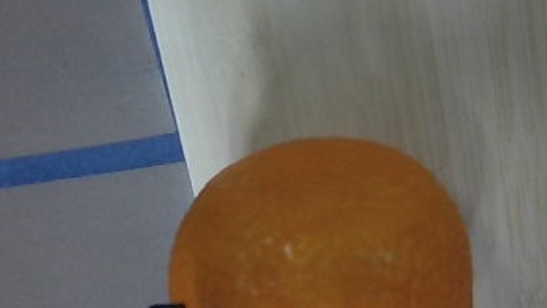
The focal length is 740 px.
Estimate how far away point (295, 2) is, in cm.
20.7
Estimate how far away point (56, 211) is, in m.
0.249
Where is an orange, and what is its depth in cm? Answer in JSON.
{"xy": [322, 264], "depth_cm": 15.1}
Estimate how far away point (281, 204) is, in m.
0.162
